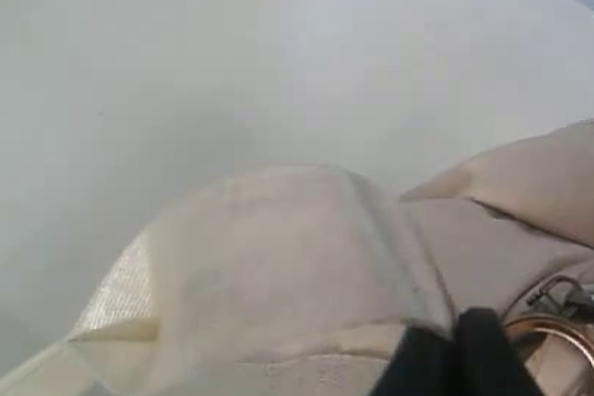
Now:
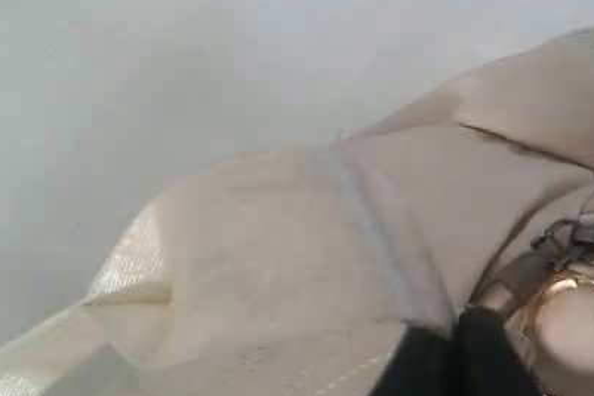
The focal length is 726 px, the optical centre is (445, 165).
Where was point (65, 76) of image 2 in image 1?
[111, 130]
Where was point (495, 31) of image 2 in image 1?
[535, 116]
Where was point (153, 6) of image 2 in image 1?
[203, 68]
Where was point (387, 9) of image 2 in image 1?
[430, 87]
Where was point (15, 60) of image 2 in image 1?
[63, 110]
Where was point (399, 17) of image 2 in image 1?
[441, 95]
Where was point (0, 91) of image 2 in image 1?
[46, 140]
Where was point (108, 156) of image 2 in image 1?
[146, 213]
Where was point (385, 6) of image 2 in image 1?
[428, 84]
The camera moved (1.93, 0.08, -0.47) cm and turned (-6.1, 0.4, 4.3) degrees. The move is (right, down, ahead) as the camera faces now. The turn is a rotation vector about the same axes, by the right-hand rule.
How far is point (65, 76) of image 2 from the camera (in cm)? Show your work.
In image 1: (111, 130)
Lens distortion: small
With the camera's turn undone = (111, 130) rotated by (6.1, -0.4, -4.3) degrees = (97, 77)
Disparity in x = 97 - 65 = 32 px
Pixels from centre = 97 - 445 = -348 px
Depth = (focal length * move right - pixels from centre * move ahead) / disparity = (726 * 1.93 - (-348) * (-0.47)) / 32 = (1401.18 - 163.56) / 32 = 1237.62 / 32 = 38.7 cm
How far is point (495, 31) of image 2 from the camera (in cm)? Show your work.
In image 1: (535, 116)
Lens distortion: small
With the camera's turn undone = (535, 116) rotated by (6.1, -0.4, -4.3) degrees = (524, 31)
Disparity in x = 524 - 495 = 29 px
Pixels from centre = 524 - 445 = 79 px
Depth = (focal length * move right - pixels from centre * move ahead) / disparity = (726 * 1.93 - 79 * (-0.47)) / 29 = (1401.18 - (-37.13)) / 29 = 1438.31 / 29 = 49.6 cm
